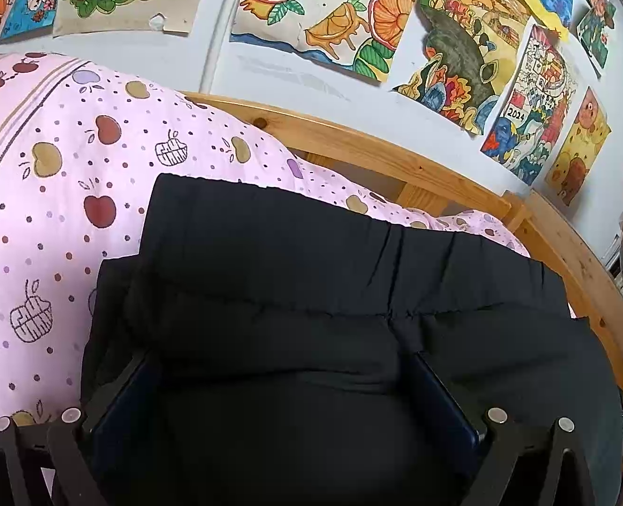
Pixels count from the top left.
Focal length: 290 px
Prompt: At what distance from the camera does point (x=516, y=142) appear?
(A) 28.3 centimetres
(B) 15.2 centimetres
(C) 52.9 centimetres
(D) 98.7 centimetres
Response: (C) 52.9 centimetres

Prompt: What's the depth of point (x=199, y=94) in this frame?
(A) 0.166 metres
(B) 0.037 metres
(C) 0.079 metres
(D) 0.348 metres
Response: (D) 0.348 metres

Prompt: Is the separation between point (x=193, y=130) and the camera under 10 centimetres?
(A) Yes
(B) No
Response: (B) No

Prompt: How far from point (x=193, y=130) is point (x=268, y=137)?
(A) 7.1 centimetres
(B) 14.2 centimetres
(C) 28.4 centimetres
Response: (A) 7.1 centimetres

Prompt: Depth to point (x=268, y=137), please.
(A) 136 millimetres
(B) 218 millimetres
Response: (B) 218 millimetres

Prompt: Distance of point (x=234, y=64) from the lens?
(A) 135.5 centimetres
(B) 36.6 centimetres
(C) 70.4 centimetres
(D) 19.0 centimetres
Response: (B) 36.6 centimetres

